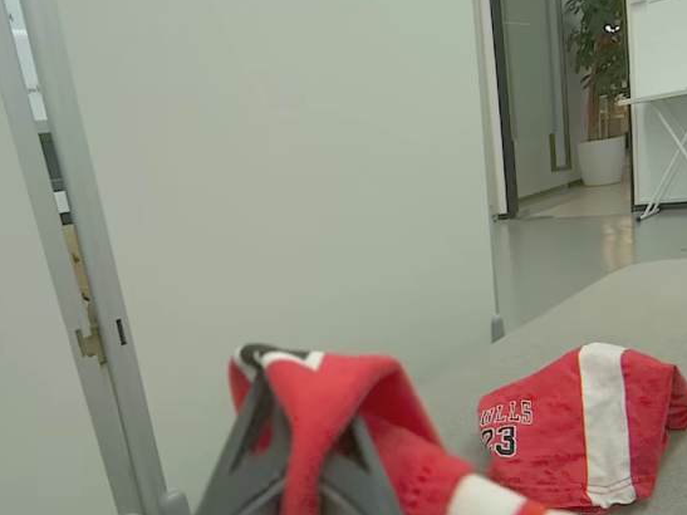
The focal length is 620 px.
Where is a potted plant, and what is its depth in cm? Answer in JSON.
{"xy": [599, 53], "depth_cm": 451.4}
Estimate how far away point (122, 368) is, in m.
0.804
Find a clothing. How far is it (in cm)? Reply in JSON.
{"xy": [577, 420], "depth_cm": 48.5}
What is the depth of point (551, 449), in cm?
48.1
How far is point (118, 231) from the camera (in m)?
0.785
